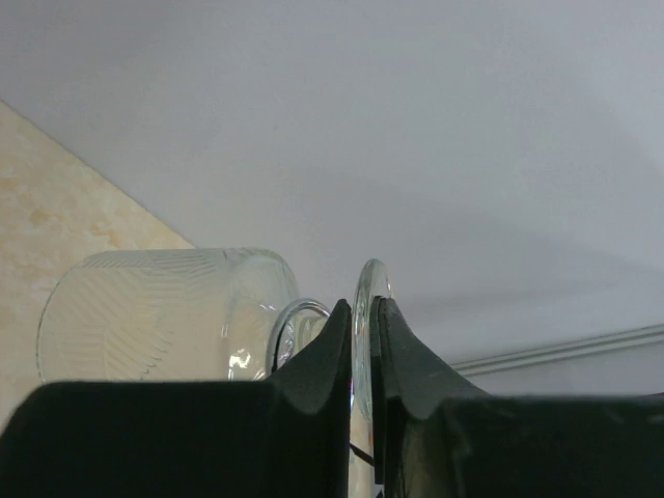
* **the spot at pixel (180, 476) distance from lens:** 3.1 cm.
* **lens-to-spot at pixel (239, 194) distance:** 57.2 cm.
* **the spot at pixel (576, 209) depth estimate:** 59.7 cm.
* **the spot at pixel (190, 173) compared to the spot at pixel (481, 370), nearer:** The spot at pixel (190, 173).
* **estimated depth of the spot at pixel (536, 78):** 42.6 cm.
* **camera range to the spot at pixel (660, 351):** 92.0 cm.
